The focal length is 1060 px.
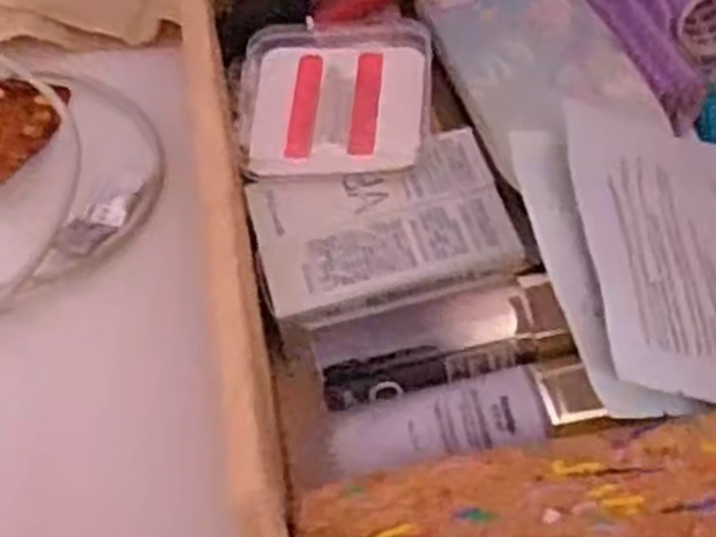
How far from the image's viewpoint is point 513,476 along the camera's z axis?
307 millimetres

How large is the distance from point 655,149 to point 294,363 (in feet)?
0.47

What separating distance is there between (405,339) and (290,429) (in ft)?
0.16

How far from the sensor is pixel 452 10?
422 mm

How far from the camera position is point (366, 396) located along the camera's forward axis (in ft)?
1.15

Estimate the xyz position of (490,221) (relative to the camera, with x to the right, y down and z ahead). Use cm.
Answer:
(4.6, -1.6, 37.7)

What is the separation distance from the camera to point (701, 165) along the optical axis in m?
0.37

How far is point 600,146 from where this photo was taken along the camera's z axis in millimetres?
351

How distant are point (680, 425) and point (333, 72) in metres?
0.19

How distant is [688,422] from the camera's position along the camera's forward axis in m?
0.32

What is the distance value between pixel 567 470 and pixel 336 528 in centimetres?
6.8

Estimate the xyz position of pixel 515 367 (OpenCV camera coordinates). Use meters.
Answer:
(0.051, 0.032, 0.349)

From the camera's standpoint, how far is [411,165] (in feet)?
1.29

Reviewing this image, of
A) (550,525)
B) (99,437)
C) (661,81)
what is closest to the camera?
(550,525)

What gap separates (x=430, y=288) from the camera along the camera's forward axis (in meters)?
0.37

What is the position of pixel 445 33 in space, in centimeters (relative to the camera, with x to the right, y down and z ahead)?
(3.4, -9.2, 41.6)

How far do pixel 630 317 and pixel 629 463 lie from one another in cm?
4.2

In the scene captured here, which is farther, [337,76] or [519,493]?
[337,76]

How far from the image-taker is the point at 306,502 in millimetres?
309

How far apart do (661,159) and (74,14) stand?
268 millimetres

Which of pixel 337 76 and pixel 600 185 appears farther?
pixel 337 76

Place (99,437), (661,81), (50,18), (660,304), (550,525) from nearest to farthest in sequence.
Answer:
(550,525) → (660,304) → (99,437) → (661,81) → (50,18)

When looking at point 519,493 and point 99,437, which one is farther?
point 99,437
